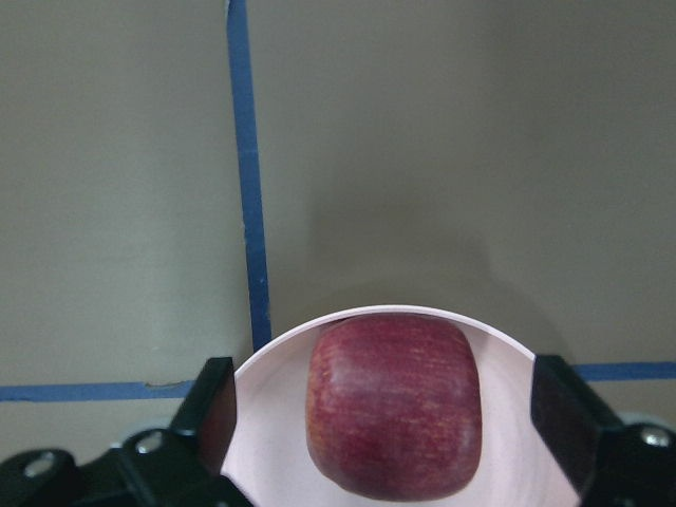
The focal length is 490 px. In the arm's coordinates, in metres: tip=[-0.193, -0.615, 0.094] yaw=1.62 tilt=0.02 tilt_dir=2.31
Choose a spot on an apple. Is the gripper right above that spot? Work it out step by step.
Apple: pixel (392, 407)
Spot straight below the gripper: (376, 332)
Error right in the picture ≈ 0.005 m
Error up in the picture ≈ -0.021 m
Picture right, in the arm's axes = (cos(yaw), sin(yaw)) = (cos(1.62), sin(1.62)) = (-0.049, 0.999)
Picture up, in the arm's axes = (-sin(yaw), cos(yaw)) = (-0.999, -0.049)
Move = error right * picture right + error up * picture up = 0.005 * (-0.049, 0.999) + (-0.021) * (-0.999, -0.049) = (0.021, 0.006) m
Goal = tip + move = (-0.193, -0.615) + (0.021, 0.006) = (-0.172, -0.609) m
Length of the move = sqrt(0.021^2 + 0.006^2) = 0.022 m
Lined up (within 0.02 m)? 0.022 >= 0.02, so no
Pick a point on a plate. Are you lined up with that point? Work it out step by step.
Plate: pixel (496, 341)
Spot straight below the gripper: (376, 332)
Error right in the picture ≈ 0.057 m
Error up in the picture ≈ -0.017 m
Picture right, in the arm's axes = (cos(yaw), sin(yaw)) = (cos(1.62), sin(1.62)) = (-0.049, 0.999)
Picture up, in the arm's axes = (-sin(yaw), cos(yaw)) = (-0.999, -0.049)
Move = error right * picture right + error up * picture up = 0.057 * (-0.049, 0.999) + (-0.017) * (-0.999, -0.049) = (0.014, 0.058) m
Goal = tip + move = (-0.193, -0.615) + (0.014, 0.058) = (-0.179, -0.557) m
Length of the move = sqrt(0.014^2 + 0.058^2) = 0.060 m
Lined up (within 0.02 m)? 0.060 >= 0.02, so no
